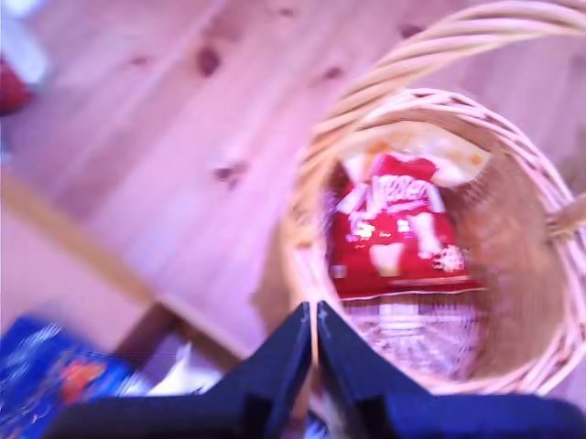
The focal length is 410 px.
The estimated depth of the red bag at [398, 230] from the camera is 0.311 meters.
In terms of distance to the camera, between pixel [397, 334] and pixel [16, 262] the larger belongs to pixel [397, 334].
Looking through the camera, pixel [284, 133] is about 0.409 meters away.
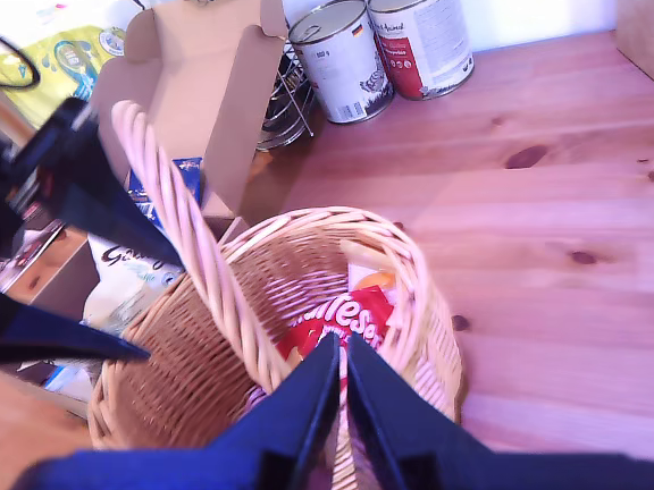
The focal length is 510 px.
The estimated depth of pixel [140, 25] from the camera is 0.568 meters.
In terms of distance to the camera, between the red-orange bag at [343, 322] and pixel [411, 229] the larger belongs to pixel [411, 229].
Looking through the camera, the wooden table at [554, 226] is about 0.407 meters away.
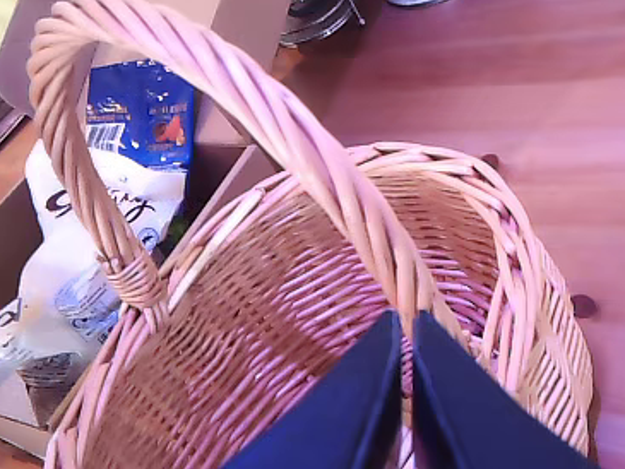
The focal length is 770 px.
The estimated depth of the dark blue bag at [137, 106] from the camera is 0.545 meters.
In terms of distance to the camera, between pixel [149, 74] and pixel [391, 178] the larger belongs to pixel [149, 74].
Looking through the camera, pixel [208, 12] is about 0.531 meters away.
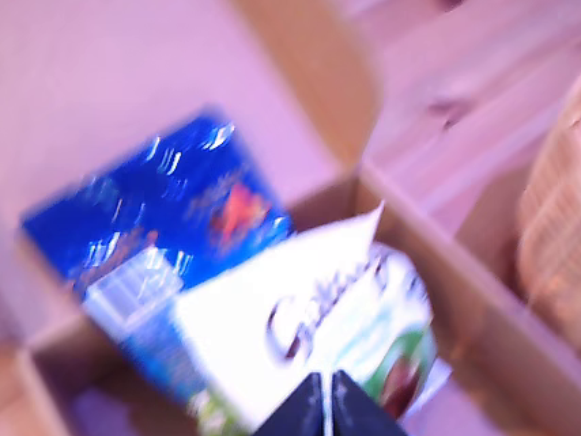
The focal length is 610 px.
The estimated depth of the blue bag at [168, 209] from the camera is 0.295 meters.
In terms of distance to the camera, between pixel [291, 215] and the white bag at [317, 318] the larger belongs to pixel [291, 215].
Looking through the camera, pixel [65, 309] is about 0.276 meters away.
